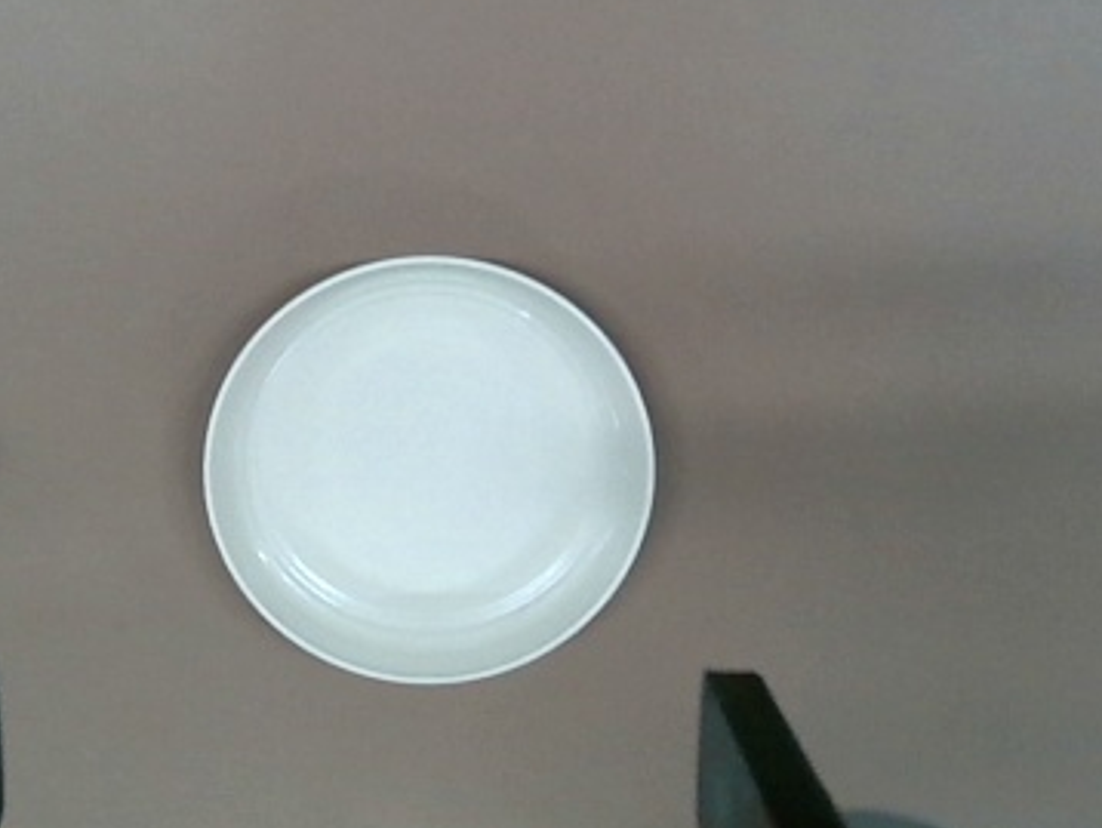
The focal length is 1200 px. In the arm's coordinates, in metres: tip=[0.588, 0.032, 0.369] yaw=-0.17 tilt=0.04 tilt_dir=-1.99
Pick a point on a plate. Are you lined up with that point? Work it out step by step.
Plate: pixel (426, 441)
Where the gripper would land: (413, 274)
Offset right in the image ~ 0.004 m
Offset up in the image ~ -0.079 m
Image right, in the arm's axes = (cos(yaw), sin(yaw)) = (cos(-0.17), sin(-0.17)) = (0.986, -0.169)
Image up, in the arm's axes = (-sin(yaw), cos(yaw)) = (0.169, 0.986)
Move = offset right * image right + offset up * image up = 0.004 * (0.986, -0.169) + (-0.079) * (0.169, 0.986) = (-0.009, -0.079) m
Target = tip + move = (0.588, 0.032) + (-0.009, -0.079) = (0.579, -0.047) m
Length of the move = sqrt((-0.009)**2 + (-0.079)**2) = 0.080 m
Lined up (within 0.02 m)? 0.080 >= 0.02, so no
